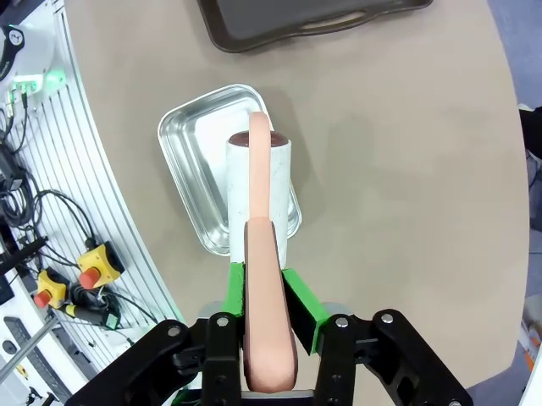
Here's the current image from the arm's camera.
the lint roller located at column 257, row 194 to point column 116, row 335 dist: 728 millimeters.
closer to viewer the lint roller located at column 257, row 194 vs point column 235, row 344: Point column 235, row 344.
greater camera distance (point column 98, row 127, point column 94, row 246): Point column 94, row 246.
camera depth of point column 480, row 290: 411 millimeters.
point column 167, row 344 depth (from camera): 92 millimeters.
